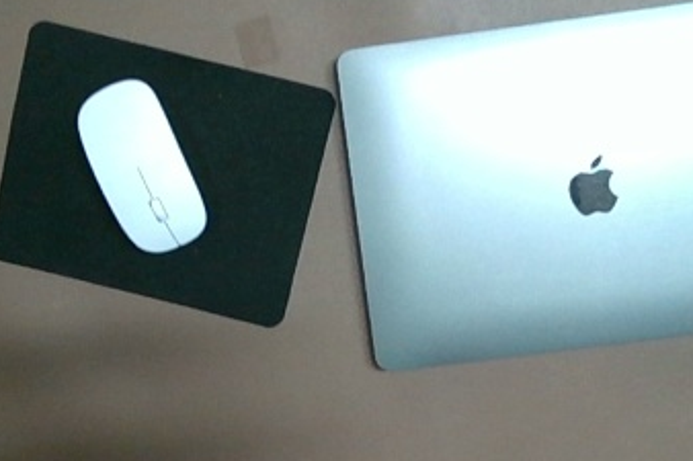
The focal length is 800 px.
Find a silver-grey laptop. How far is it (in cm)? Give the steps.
Location: (595, 179)
Opposite edges: (576, 22), (616, 341)
Size in pixels = √((616 - 576)² + (341 - 22)²) = 321 px
True size ≈ 20.6 cm
Depth = focal length · true size / size in pixels = 800 · 20.6 / 321 = 51.3 cm
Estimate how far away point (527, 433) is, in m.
0.537
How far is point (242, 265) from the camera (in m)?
0.529
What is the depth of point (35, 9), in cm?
51.3
